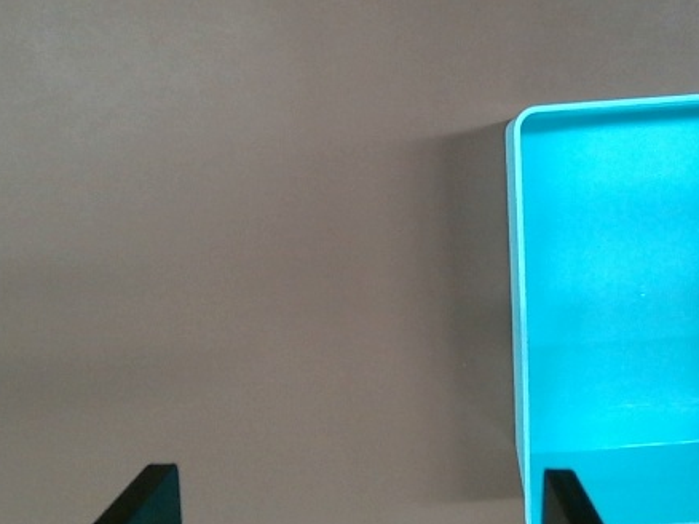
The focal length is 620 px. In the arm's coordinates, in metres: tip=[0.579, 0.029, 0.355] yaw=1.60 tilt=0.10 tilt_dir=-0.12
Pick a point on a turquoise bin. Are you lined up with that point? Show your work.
Turquoise bin: pixel (693, 234)
Going straight down, the gripper lands at: (396, 237)
Error right in the image: about 0.249 m
Error up in the image: about 0.002 m
Image right, in the arm's axes = (cos(yaw), sin(yaw)) = (cos(1.60), sin(1.60)) = (-0.029, 1.000)
Image up, in the arm's axes = (-sin(yaw), cos(yaw)) = (-1.000, -0.029)
Move = error right * image right + error up * image up = 0.249 * (-0.029, 1.000) + 0.002 * (-1.000, -0.029) = (-0.009, 0.249) m
Target = tip + move = (0.579, 0.029) + (-0.009, 0.249) = (0.570, 0.278) m
Length of the move = sqrt((-0.009)^2 + 0.249^2) = 0.249 m
Lined up (within 0.02 m)? 0.249 >= 0.02, so no
